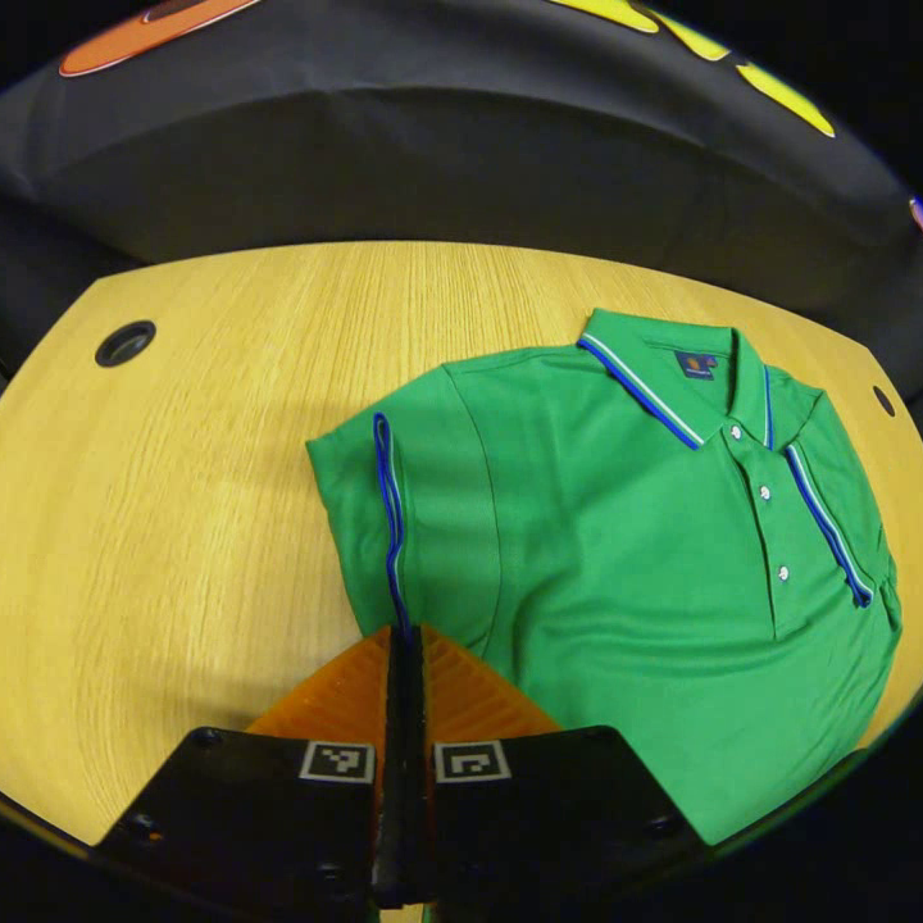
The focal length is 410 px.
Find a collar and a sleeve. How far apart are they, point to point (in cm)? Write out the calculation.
Collar: at (630, 341), depth ≈ 22.8 cm
Sleeve: at (442, 572), depth ≈ 16.0 cm
Gap in the image plane ≈ 19.2 cm
Depth gap = 22.8 − 16.0 = 6.8 cm
Straight-line distance = √(gap in the image plane² + depth gap²) = √(19.2² + 6.8²) = 20.4 cm
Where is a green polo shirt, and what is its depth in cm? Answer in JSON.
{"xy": [601, 504], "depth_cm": 17.4}
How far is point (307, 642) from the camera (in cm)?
14.4
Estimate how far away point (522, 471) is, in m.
0.184
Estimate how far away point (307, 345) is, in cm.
23.4
